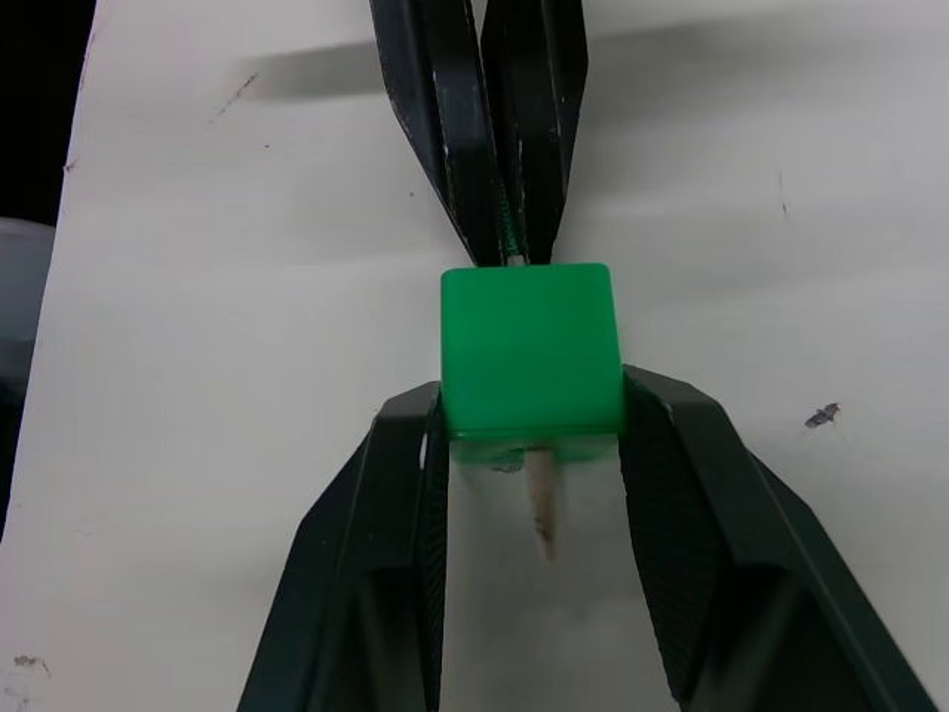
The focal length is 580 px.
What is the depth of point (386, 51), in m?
0.09
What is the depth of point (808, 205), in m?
0.12
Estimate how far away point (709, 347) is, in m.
0.11
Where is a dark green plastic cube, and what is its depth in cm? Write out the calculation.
Pixel: (530, 349)
Edge pixels: (442, 361), (619, 353)
Size in pixels = √((619 - 442)² + (361 - 353)²) = 177 px
True size ≈ 2.6 cm
Depth = focal length × true size / size in pixels = 580 × 2.6 / 177 = 8.5 cm
